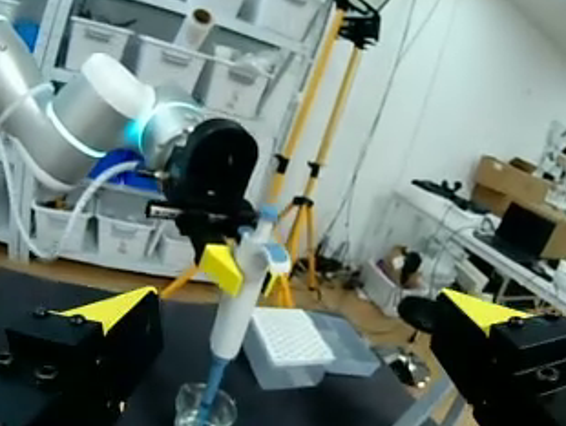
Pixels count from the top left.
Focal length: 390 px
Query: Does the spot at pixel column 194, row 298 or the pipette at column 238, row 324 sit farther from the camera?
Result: The spot at pixel column 194, row 298.
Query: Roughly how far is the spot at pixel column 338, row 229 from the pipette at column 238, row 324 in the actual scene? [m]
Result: 2.56 m.
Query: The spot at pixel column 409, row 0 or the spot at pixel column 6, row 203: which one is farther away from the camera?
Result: The spot at pixel column 409, row 0.
